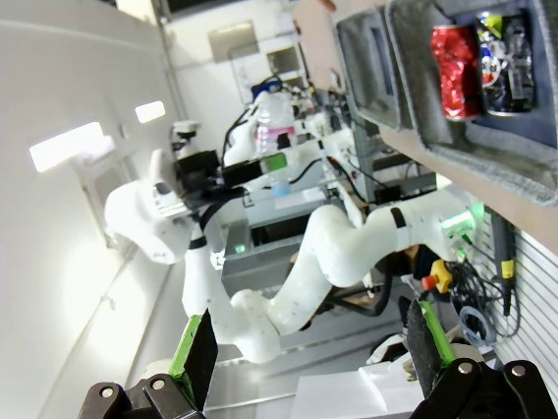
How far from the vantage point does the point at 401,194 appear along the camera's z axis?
203.2cm

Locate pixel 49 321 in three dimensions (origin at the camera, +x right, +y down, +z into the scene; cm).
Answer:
(-125.5, 59.3, 161.5)

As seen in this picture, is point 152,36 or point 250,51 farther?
point 250,51

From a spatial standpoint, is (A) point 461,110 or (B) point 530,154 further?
(A) point 461,110

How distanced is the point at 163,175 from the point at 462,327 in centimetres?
87.8

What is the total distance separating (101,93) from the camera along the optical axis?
2813 mm

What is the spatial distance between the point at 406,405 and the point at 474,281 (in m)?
0.37

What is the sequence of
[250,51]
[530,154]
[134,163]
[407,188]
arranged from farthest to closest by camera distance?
[250,51] > [134,163] > [407,188] > [530,154]

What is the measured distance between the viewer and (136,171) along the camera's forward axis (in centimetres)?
323.0

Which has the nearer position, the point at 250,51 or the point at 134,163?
the point at 134,163

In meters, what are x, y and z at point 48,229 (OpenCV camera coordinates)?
(-1.356, 0.107, 1.815)

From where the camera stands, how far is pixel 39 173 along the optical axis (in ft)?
6.02

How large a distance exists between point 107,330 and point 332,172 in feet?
5.97

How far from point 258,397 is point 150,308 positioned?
1.56 m

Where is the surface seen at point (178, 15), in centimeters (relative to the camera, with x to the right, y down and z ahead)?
(-156.9, -300.8, 487.4)

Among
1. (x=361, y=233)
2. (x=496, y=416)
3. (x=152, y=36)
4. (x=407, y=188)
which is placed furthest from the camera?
(x=152, y=36)

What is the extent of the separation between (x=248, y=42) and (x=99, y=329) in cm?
445.2

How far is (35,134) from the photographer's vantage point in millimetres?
1848

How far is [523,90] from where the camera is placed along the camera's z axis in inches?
11.41

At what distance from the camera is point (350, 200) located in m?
1.93

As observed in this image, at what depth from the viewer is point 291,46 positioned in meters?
4.96

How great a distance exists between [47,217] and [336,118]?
1.80 metres

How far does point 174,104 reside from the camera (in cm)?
496.1
